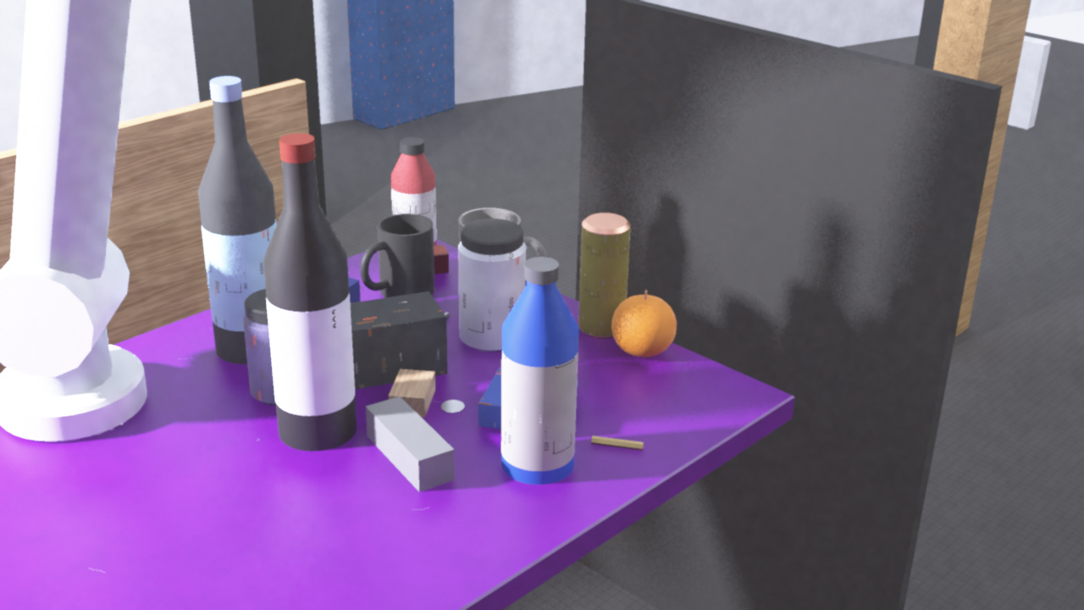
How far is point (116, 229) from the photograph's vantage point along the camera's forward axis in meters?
1.643

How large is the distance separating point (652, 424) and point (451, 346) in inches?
10.29

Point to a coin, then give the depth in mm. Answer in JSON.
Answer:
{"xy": [452, 407], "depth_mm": 1297}

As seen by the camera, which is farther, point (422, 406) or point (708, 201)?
point (708, 201)

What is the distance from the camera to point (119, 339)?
170.2 cm

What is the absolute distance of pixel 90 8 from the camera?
1.072 meters

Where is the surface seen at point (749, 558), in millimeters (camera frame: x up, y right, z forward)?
(-382, 312, 1927)

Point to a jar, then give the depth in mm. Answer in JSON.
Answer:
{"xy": [489, 280], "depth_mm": 1357}

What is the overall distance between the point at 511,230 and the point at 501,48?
3.174 metres

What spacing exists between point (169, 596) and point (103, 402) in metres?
0.271

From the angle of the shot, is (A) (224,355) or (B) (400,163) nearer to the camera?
(A) (224,355)

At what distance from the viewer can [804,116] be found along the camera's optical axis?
1.606 meters

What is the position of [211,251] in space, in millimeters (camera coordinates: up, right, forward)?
(55, -341, 1319)

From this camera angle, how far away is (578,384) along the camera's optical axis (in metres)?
1.346

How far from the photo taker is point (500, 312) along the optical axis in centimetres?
137.6

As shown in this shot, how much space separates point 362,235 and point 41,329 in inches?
88.89

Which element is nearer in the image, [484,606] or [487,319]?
[484,606]

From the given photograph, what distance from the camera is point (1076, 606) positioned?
2141mm

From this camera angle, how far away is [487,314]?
1.376 meters
